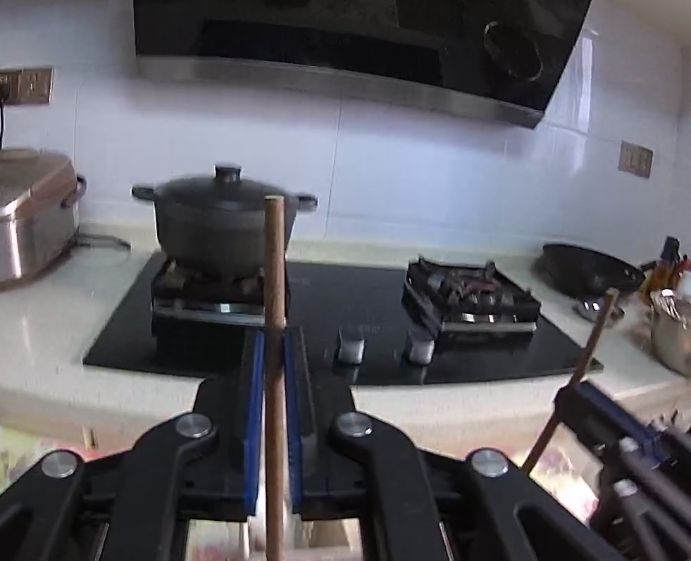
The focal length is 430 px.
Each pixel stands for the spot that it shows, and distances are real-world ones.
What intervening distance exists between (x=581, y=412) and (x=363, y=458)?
135mm

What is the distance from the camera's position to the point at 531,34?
72.9cm

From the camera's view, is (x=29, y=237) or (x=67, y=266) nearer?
(x=29, y=237)

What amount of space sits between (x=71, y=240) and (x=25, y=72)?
44.1 centimetres

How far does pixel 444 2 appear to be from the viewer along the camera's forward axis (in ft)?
2.204

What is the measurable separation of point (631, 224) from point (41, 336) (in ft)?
5.099

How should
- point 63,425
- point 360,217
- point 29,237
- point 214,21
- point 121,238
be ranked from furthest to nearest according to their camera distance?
point 360,217, point 121,238, point 214,21, point 29,237, point 63,425

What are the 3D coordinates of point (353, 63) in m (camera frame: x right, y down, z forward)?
(0.027, -0.411, 0.761)

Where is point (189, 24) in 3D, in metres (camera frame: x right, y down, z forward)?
(-0.270, -0.461, 0.648)

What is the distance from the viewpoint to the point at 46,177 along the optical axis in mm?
597

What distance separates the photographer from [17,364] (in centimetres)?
42.1

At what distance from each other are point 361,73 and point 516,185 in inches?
20.82

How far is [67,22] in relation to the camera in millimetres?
696

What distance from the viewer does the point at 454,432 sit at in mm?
505

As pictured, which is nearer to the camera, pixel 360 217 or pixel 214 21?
pixel 214 21

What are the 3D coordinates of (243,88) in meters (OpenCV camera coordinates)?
(-0.211, -0.411, 0.849)

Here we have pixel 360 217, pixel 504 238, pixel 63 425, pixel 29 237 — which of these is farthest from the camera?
pixel 504 238

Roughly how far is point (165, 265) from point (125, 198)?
1.146ft

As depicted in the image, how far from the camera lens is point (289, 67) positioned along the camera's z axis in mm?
755

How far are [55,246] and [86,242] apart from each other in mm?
160

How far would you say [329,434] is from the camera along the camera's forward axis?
8.1 cm

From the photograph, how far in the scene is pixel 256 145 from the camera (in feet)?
2.964

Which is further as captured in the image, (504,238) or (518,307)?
(504,238)
